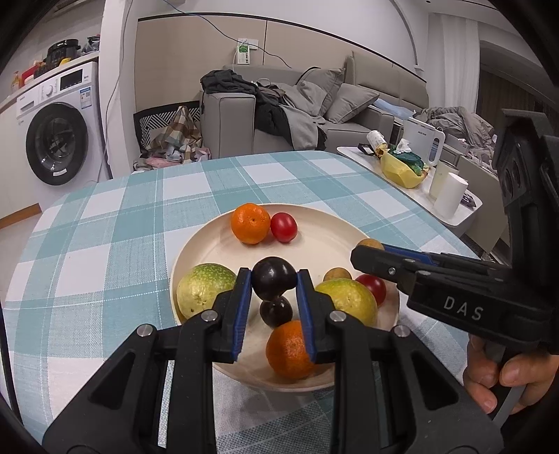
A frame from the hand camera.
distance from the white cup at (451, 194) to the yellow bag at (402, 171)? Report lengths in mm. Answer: 203 mm
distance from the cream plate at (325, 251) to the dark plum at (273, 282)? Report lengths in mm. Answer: 146 mm
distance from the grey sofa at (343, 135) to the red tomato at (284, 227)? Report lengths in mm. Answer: 1446 mm
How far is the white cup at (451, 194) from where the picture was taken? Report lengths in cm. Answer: 52.5 cm
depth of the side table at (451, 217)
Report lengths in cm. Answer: 55.6 cm
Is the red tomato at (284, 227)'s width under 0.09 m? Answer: Yep
